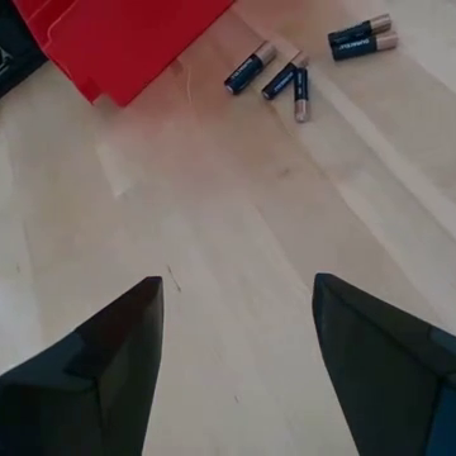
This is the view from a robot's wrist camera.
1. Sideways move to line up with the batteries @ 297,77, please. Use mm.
right by 59
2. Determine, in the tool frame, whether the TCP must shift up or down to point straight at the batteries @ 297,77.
up
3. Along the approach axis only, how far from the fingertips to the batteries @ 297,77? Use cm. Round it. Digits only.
23
